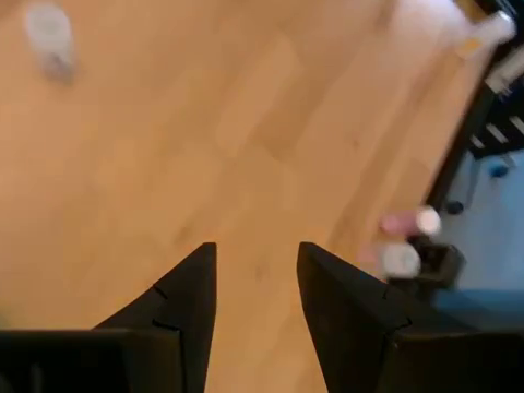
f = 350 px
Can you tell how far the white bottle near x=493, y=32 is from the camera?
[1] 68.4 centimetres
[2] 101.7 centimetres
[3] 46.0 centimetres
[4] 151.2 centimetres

3

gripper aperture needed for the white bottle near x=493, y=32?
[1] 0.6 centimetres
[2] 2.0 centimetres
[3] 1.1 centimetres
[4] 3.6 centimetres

4

